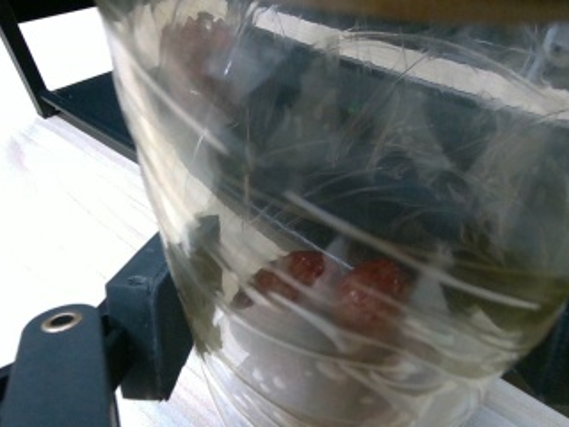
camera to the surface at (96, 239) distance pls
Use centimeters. 20.1 centimeters
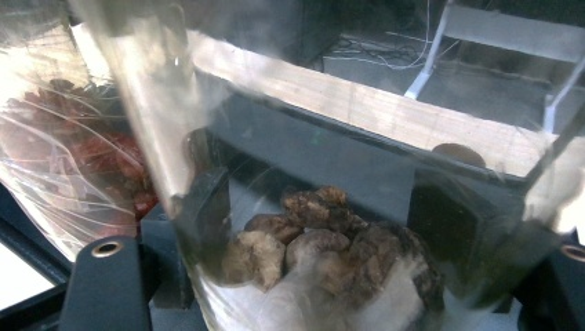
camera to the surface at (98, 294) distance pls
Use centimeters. 5.1 centimeters
